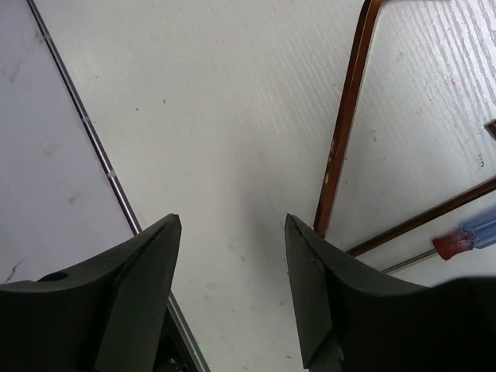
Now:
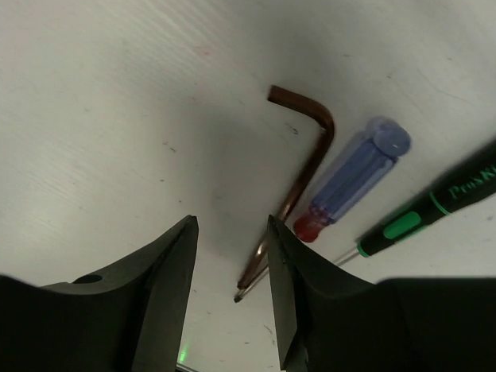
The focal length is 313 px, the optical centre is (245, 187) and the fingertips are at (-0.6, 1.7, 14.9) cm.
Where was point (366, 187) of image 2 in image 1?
out of view
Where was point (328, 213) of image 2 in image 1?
[475, 237]
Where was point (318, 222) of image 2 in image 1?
[460, 244]
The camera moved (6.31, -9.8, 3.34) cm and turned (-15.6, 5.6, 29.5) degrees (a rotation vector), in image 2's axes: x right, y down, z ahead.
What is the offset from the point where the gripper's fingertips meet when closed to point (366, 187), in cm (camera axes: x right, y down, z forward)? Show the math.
In image 1: out of view, so can't triangulate
Depth by eye ≈ 14.5 cm
Right of the camera = (x − centre x) × depth / focal length = (366 − 245) × 14.5 / 313 = 5.6 cm
Down from the camera = (y − centre y) × depth / focal length = (187 − 187) × 14.5 / 313 = 0.0 cm
Offset = (right, down, depth) − fingertips = (5.6, 0.0, 14.5) − (-0.6, 1.7, 14.9) = (6.2, -1.7, -0.4) cm
Would closing now pinch that exact spot? no
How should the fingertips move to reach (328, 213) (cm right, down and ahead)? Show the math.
In image 1: (475, 237)
Lens distortion: small
Without the rotation = (475, 237) rotated by (15.6, -5.6, -29.5) degrees = (414, 45)
Shift in y = 45 − 213 = -168 px
Pixels from centre = 45 − 187 = -142 px
Depth = (focal length × move down − pixels from centre × move ahead) / shift = (313 × (-9.8) − (-142) × 3.34) / (-168) = (-3067.4 − (-474.28)) / (-168) = -2593.12 / (-168) = 15.4 cm
Right of the camera = (x − centre x) × depth / focal length = (328 − 245) × 15.4 / 313 = 4.1 cm
Down from the camera = (y − centre y) × depth / focal length = (213 − 187) × 15.4 / 313 = 1.3 cm
Offset = (right, down, depth) − fingertips = (4.1, 1.3, 15.4) − (-0.6, 1.7, 14.9) = (4.7, -0.4, 0.5) cm
Would closing now pinch that exact spot? maybe
